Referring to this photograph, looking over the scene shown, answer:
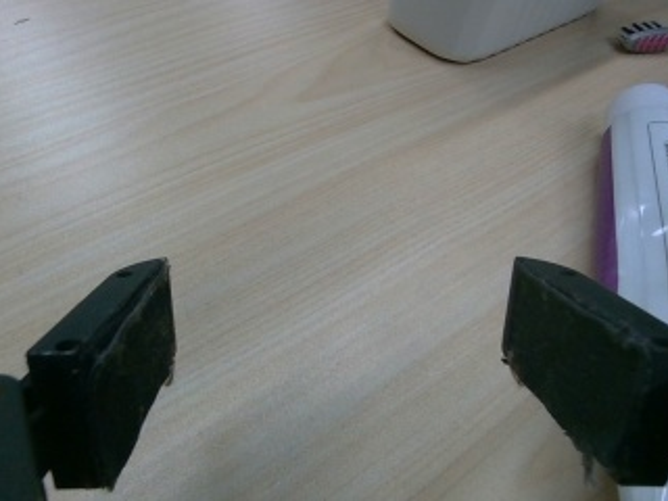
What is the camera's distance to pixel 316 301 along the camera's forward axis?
0.15 metres

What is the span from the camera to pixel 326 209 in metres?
0.17

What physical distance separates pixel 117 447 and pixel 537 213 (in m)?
0.17

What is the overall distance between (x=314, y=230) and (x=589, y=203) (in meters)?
0.12

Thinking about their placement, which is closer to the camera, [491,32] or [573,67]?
[491,32]

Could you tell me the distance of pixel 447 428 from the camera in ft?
0.41

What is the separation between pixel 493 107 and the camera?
0.23 meters

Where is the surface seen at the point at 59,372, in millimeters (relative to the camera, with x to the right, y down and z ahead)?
(-37, 17, 59)

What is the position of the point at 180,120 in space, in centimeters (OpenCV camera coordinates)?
(-6.9, -5.9, 19.9)

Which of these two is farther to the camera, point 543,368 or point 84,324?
point 543,368

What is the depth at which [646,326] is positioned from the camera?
0.07 meters

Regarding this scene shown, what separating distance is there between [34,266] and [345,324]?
105 millimetres

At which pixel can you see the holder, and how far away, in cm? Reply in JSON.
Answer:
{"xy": [483, 21], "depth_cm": 23.1}

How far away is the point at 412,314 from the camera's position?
5.85 inches

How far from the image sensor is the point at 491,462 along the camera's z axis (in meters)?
0.12

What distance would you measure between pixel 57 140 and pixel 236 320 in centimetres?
11.9

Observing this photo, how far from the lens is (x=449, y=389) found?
13.4 cm

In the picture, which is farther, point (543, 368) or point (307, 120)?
point (307, 120)
